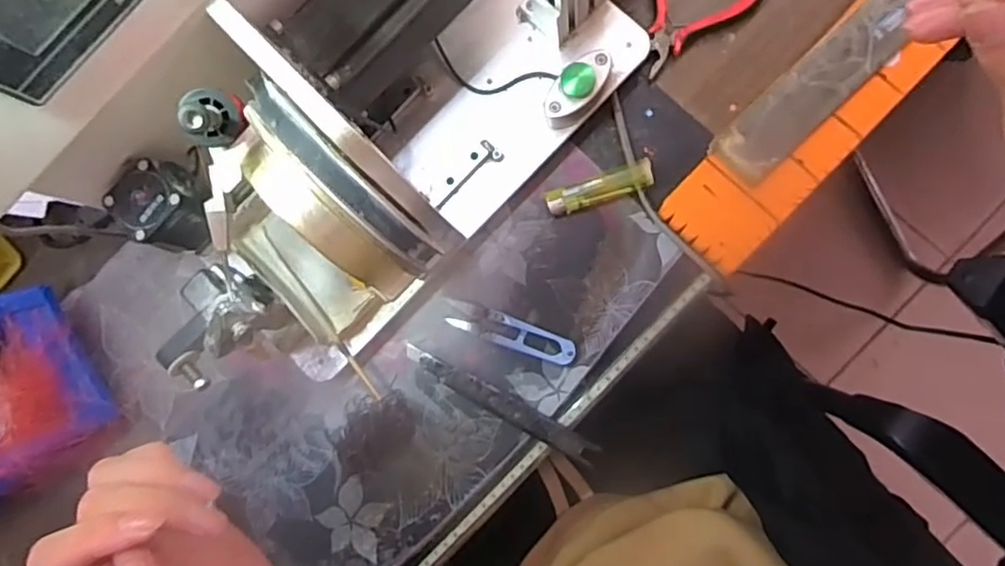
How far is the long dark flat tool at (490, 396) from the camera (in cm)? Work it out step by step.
Edges: (405, 345), (597, 451)
Physical span across the view ≈ 16.0 cm
Apparent span = √((597 - 405)² + (451 - 345)²) = 219 px
Focal length ≈ 630 px
Distance = focal length · physical span / apparent span = 630 · 16.0 / 219 = 46.0 cm
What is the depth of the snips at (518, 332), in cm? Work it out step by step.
Edges: (445, 302), (576, 355)
Physical span across the view ≈ 10.6 cm
Apparent span = √((576 - 445)² + (355 - 302)²) = 141 px
Distance = focal length · physical span / apparent span = 630 · 10.6 / 141 = 47.4 cm
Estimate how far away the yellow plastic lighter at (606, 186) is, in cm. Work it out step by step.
Edges: (546, 207), (652, 169)
Physical span across the view ≈ 8.3 cm
Apparent span = √((652 - 546)² + (207 - 169)²) = 113 px
Distance = focal length · physical span / apparent span = 630 · 8.3 / 113 = 46.3 cm
